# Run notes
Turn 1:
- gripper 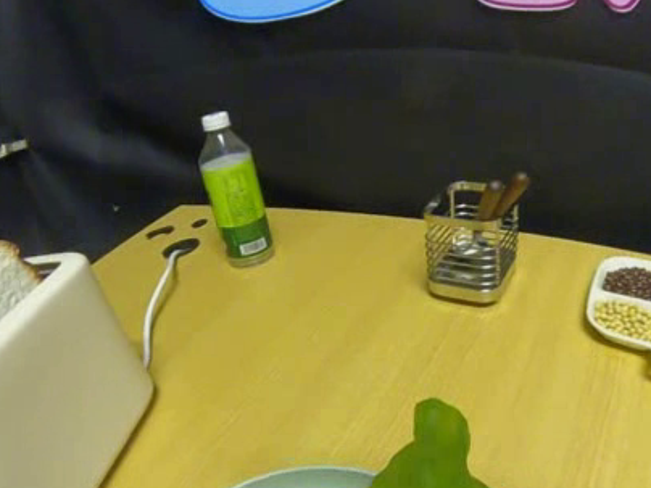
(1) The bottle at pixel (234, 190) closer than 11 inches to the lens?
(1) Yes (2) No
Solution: 2
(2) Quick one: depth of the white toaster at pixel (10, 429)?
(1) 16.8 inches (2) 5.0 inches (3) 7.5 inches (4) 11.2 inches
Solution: 4
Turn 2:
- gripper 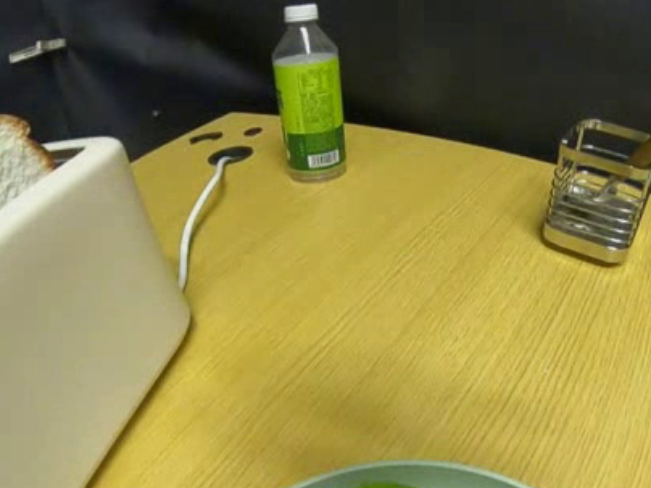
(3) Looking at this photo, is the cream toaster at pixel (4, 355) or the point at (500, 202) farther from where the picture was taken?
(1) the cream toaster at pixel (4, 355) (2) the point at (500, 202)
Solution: 2
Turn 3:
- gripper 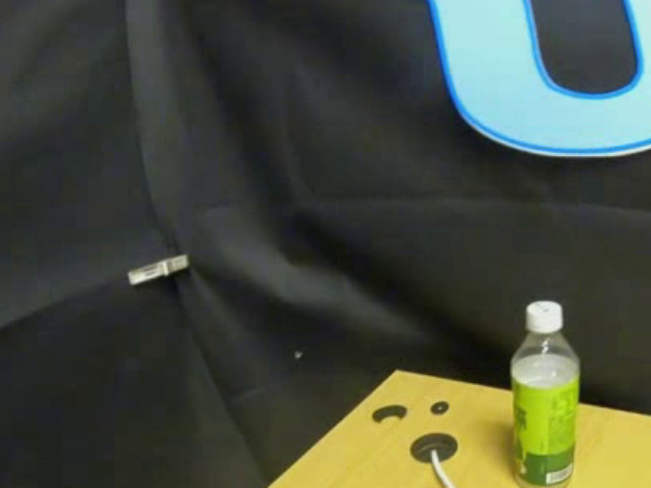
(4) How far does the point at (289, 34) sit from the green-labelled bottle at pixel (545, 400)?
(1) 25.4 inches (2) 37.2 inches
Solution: 1
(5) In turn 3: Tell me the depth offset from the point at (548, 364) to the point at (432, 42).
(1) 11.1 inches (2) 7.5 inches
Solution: 2
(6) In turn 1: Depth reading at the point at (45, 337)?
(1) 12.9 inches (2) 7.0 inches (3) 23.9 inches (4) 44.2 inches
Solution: 1
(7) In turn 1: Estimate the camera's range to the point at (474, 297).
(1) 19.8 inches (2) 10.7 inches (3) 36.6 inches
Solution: 1
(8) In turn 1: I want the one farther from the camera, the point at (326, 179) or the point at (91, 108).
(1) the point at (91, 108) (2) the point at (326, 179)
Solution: 1
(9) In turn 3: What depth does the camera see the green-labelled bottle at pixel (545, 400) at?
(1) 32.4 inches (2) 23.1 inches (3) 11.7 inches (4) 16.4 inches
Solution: 4
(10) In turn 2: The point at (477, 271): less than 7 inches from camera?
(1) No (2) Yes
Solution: 1
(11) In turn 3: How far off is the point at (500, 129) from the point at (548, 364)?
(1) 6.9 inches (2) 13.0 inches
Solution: 2
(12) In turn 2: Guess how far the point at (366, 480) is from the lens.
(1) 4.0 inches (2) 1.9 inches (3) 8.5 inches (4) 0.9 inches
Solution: 3
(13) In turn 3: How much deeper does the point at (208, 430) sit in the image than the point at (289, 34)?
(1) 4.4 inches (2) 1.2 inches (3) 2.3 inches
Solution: 1
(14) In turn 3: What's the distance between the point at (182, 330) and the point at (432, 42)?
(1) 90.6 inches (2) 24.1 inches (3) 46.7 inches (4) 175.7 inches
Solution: 2
